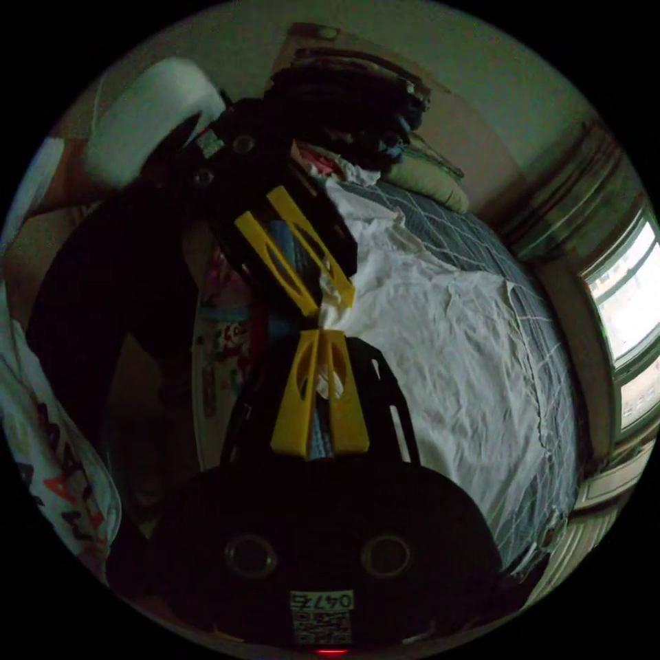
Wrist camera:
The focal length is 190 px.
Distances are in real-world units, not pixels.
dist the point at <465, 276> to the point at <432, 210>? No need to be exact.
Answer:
From the point at <465, 276> to the point at <432, 210> it is 38cm.
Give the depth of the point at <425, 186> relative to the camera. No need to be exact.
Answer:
Measured from the camera, the point at <425, 186> is 57cm away.
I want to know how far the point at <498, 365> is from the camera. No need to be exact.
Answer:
The z-distance from the camera to the point at <498, 365> is 33cm.
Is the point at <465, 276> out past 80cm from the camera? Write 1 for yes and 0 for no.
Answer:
0
